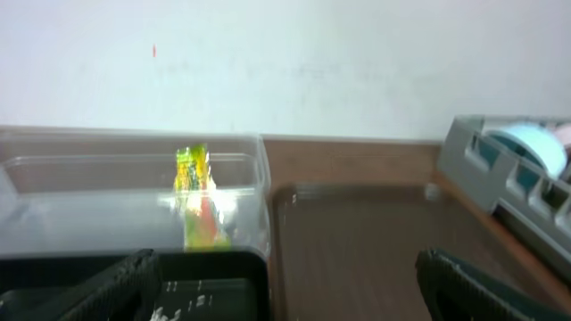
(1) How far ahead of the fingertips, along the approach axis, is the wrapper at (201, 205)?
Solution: 21.3 centimeters.
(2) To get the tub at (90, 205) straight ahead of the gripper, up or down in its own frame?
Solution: Down.
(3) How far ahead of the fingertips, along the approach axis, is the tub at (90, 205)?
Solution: 25.4 centimeters.
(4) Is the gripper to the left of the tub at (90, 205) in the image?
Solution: No.
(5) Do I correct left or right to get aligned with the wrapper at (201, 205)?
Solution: Left.
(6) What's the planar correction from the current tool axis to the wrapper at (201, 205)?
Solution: Left: 10.2 centimeters; down: 12.5 centimeters.
